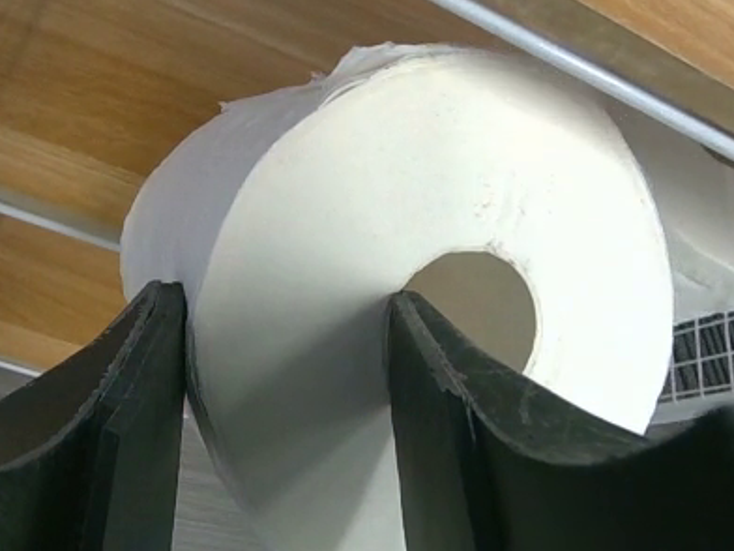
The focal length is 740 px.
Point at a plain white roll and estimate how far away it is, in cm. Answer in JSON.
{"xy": [306, 205], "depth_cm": 12.9}
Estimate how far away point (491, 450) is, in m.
0.07
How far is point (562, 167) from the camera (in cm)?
14.7
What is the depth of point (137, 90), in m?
0.27
